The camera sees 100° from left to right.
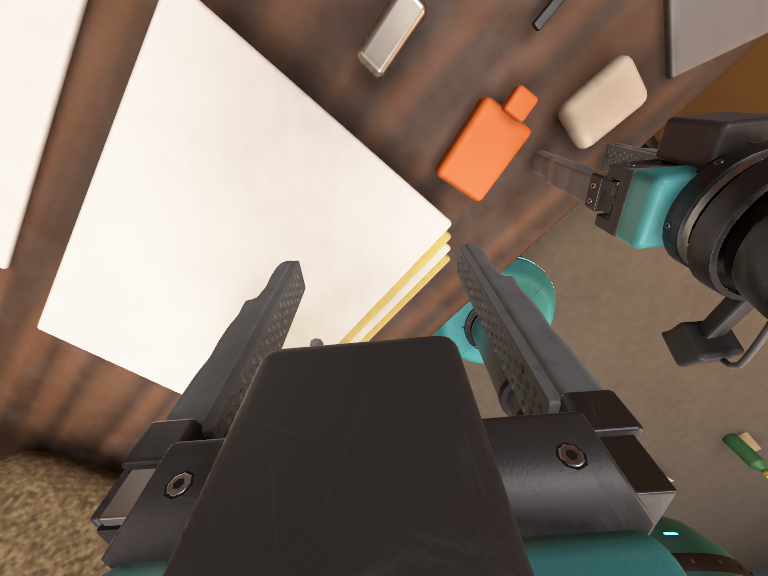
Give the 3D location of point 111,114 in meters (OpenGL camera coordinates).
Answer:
(-0.228, 0.145, -0.268)

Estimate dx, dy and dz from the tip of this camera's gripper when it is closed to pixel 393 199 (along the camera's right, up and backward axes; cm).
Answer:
(1.1, 6.5, -10.7)

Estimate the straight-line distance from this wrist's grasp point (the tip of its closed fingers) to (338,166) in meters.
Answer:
0.133

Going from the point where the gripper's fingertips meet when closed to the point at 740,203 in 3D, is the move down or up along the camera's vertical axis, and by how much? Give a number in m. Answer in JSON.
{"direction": "up", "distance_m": 0.023}

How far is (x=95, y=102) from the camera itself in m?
0.264

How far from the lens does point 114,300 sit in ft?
1.054

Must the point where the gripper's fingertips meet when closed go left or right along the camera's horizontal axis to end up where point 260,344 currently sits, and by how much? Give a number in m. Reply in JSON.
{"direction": "left", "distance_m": 0.040}

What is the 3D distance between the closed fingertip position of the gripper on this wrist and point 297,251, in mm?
153

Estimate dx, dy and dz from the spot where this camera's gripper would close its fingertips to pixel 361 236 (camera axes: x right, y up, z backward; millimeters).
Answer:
(-18, 36, -123)

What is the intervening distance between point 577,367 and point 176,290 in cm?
34.6

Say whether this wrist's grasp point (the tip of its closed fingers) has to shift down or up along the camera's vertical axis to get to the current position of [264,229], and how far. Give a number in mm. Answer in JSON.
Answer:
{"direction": "up", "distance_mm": 41}

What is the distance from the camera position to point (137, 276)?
1.011 feet

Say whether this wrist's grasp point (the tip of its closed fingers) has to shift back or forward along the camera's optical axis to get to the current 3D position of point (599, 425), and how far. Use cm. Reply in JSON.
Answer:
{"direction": "back", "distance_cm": 10.1}

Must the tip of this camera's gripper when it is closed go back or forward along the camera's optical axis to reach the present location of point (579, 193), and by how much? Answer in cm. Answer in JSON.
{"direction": "forward", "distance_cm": 5.1}

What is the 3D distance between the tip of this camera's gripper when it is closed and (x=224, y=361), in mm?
90

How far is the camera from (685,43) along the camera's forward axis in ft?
0.806

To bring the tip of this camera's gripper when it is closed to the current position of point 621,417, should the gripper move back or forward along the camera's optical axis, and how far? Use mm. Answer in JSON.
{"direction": "back", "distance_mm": 100}

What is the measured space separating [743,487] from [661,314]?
1.758m

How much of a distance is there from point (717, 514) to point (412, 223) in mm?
3422

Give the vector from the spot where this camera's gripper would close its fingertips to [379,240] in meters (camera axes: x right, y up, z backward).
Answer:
(-0.002, 0.032, -0.125)
